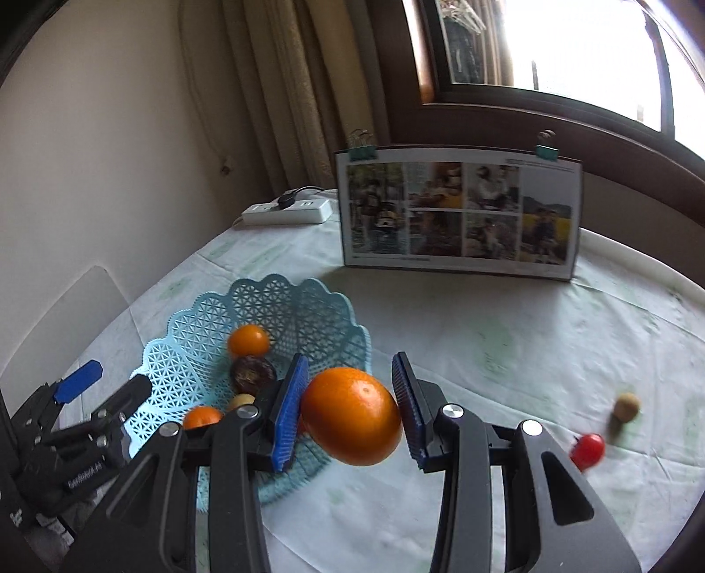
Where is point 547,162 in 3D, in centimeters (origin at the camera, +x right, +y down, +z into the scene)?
(21.4, -13.8, 21.1)

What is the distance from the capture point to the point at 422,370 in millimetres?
214

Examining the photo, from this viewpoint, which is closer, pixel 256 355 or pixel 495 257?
pixel 256 355

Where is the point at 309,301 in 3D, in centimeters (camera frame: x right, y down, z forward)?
(-3.6, 1.0, 24.4)

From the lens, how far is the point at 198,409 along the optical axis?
17.4cm

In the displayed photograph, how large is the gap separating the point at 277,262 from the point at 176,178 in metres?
0.540

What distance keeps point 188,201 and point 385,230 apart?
2.178ft

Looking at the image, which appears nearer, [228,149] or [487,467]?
[487,467]

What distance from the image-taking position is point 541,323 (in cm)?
21.8

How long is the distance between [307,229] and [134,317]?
0.343 meters

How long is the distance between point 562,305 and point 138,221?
90.7 centimetres

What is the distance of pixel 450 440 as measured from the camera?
0.068 metres

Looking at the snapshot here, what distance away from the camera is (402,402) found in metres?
0.097

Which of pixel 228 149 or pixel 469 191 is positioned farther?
pixel 228 149

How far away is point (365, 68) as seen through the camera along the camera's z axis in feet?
1.810

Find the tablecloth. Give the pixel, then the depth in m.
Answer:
(485, 335), 0.226 m

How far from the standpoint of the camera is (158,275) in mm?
658

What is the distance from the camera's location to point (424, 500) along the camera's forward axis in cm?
13.3
